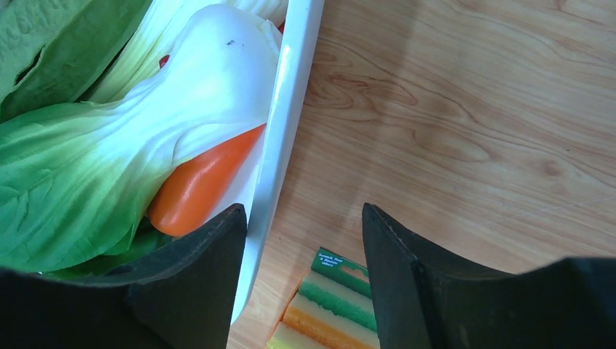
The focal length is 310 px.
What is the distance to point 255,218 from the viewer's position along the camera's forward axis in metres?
0.14

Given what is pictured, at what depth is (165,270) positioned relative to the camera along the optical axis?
7.0cm

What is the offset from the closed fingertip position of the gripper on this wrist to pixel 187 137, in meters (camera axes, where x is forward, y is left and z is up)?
(0.003, 0.052, 0.035)

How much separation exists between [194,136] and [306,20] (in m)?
0.08

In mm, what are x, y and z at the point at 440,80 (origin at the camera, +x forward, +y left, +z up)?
(174, -76, 52)

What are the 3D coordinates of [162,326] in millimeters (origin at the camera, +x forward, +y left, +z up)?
(63, 29, -31)

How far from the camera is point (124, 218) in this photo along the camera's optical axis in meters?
0.18

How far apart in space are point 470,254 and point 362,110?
0.11m

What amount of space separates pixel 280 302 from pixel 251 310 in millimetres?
32

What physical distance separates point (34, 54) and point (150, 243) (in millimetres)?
140

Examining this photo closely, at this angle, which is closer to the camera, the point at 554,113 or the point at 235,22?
the point at 235,22

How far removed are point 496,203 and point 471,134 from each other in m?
0.04

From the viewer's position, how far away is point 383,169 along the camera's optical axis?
0.655ft

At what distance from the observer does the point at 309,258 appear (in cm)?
23.9

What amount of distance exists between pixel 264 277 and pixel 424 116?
6.96 inches

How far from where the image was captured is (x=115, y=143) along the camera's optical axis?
0.16 meters

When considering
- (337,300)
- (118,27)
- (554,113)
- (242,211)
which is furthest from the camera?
(337,300)

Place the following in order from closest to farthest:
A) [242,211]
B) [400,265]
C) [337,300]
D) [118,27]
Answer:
1. [400,265]
2. [242,211]
3. [118,27]
4. [337,300]

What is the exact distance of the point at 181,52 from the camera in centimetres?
12.8

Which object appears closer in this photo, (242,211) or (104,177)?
(242,211)

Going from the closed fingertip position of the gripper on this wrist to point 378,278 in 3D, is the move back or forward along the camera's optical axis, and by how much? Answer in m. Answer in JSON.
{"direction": "back", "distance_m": 0.042}

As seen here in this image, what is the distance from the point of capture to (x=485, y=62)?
0.17 meters

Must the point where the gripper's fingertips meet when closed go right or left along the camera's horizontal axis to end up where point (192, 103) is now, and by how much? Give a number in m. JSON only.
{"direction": "left", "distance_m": 0.043}

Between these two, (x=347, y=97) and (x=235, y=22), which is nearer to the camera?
(x=235, y=22)

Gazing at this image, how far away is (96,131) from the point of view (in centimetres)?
15.8

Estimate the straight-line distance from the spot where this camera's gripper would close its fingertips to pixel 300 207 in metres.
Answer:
0.08

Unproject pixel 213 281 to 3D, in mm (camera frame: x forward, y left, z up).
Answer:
(94, 28, -33)
